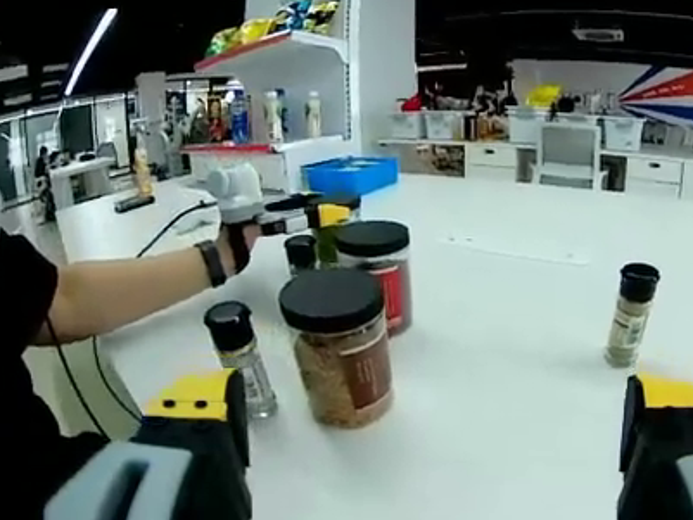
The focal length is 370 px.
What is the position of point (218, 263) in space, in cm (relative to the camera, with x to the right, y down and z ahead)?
(-18.8, 1.0, 51.3)

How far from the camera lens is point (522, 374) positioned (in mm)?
329

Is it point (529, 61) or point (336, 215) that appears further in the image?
point (529, 61)

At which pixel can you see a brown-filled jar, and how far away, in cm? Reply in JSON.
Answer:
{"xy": [339, 349], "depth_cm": 27.2}

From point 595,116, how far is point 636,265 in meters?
2.217

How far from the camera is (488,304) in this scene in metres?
0.462

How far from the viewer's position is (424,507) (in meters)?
0.219

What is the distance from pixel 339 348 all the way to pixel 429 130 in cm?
277.1

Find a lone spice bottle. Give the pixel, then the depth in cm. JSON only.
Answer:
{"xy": [631, 315], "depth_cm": 27.0}

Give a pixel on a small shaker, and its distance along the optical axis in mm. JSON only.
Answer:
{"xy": [239, 355], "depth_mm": 295}

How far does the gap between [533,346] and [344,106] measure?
1.184 meters

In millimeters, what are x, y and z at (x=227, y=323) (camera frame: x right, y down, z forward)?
(-98, 53, 284)

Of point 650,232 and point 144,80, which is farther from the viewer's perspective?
point 144,80

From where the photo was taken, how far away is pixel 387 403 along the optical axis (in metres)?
0.317

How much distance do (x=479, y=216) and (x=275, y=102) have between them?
80.9 cm

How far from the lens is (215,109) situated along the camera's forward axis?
58.14 inches

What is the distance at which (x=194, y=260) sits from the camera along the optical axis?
496 millimetres

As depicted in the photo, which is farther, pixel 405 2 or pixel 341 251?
pixel 405 2

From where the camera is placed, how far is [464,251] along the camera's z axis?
634mm

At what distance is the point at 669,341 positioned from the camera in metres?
0.295

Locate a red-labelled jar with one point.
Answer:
[375,275]
